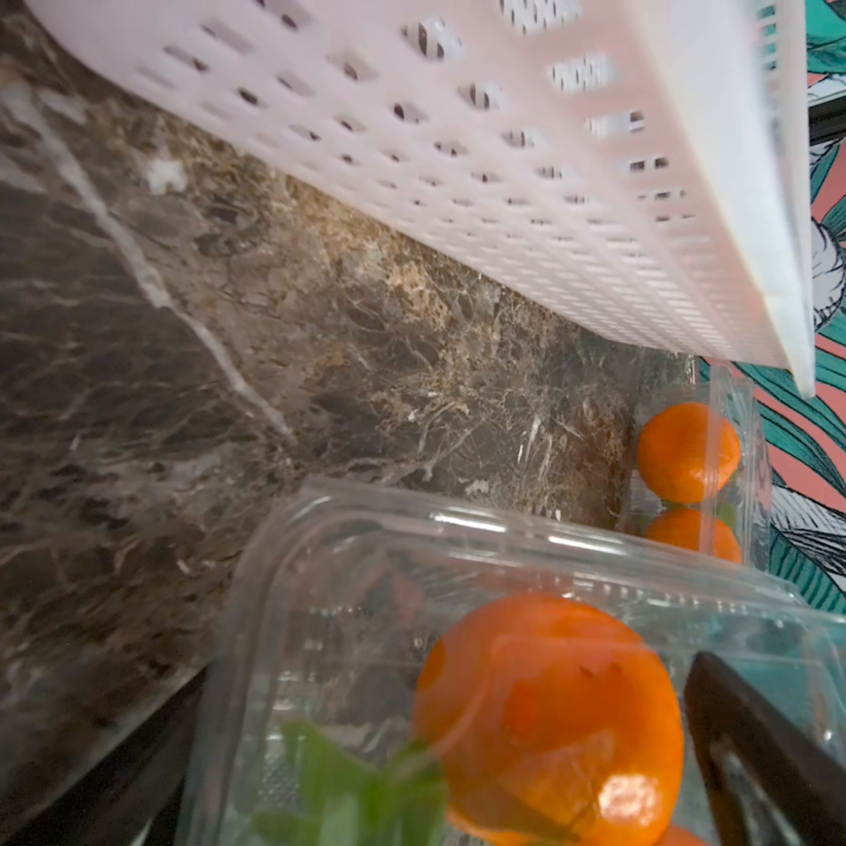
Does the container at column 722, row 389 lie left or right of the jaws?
It's right for the container at column 722, row 389.
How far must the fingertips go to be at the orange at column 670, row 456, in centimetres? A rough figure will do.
Estimated at 25 centimetres.
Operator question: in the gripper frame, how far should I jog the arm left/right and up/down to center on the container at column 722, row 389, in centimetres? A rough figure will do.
The in-plane displacement from the gripper axis to the container at column 722, row 389 amounts to 17 centimetres to the right and 4 centimetres down.
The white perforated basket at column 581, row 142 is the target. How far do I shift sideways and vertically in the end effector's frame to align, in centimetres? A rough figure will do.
The gripper should go 2 centimetres to the right and 9 centimetres up.
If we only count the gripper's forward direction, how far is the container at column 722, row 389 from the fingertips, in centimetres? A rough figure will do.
Approx. 22 centimetres.
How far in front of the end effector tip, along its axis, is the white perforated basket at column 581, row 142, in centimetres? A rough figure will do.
2 centimetres more.
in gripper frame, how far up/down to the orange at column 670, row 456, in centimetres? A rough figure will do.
The gripper's vertical error to the orange at column 670, row 456, expressed in its own frame, is 8 centimetres down.
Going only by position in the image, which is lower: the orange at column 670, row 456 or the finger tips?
The finger tips are lower in the image.
